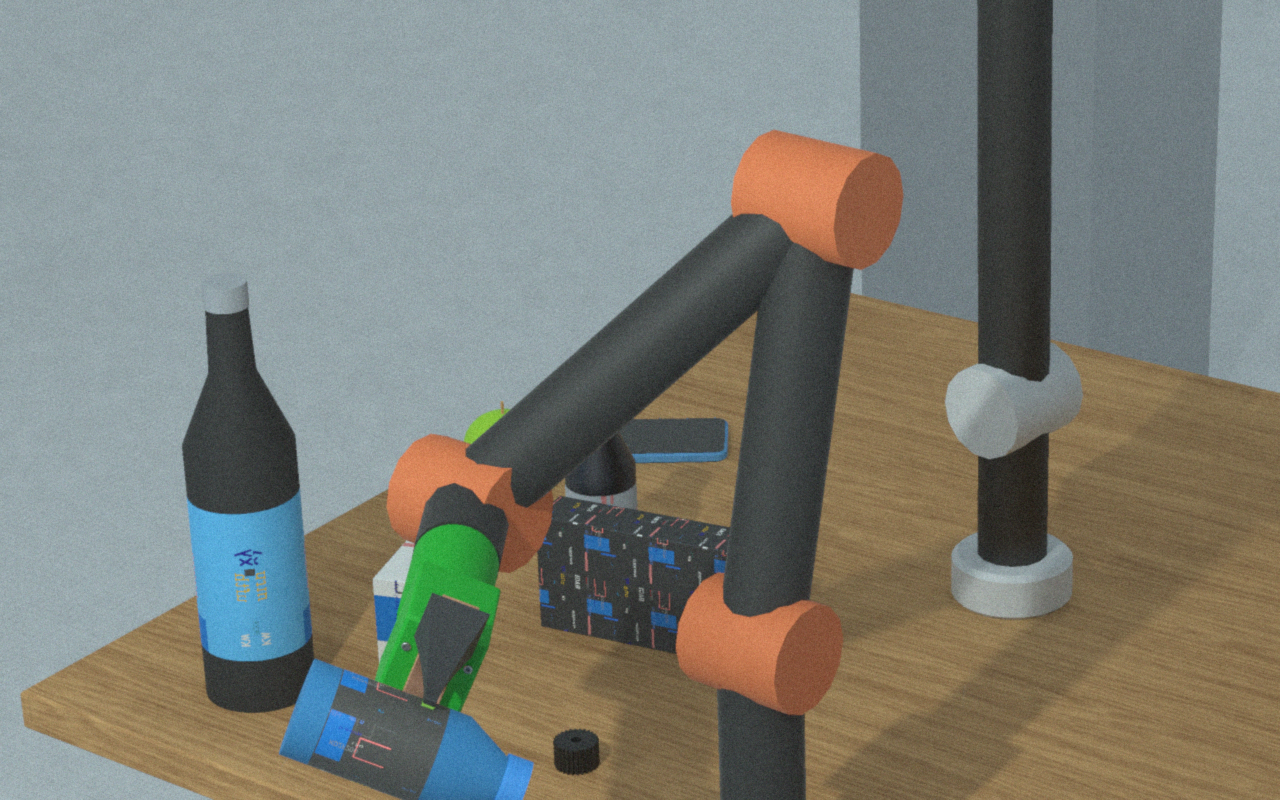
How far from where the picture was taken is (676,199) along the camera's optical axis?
5354 mm

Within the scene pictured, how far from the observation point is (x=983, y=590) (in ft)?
7.582

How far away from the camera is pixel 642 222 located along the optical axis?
526.2 centimetres

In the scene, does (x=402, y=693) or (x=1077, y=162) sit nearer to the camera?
(x=402, y=693)

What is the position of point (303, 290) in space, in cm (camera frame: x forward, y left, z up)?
(504.1, 51.8, 16.8)

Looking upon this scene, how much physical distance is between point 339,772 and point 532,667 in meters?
0.619

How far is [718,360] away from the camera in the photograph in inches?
108.86

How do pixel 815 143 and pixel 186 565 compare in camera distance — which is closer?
pixel 815 143

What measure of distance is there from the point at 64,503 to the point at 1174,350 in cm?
149.0

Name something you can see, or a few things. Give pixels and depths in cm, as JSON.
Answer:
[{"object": "gear", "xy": [576, 751], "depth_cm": 213.2}, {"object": "box", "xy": [623, 571], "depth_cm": 228.0}]

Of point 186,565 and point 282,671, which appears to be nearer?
point 282,671

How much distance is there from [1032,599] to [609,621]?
298mm

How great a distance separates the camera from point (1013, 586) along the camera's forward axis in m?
2.302

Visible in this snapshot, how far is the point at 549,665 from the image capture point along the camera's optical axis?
2.279 m

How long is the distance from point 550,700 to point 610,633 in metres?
0.093

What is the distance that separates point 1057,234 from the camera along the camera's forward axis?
4116 millimetres

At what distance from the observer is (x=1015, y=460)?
2.282 meters

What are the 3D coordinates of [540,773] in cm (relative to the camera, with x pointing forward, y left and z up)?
(214.3, 6.5, -24.4)
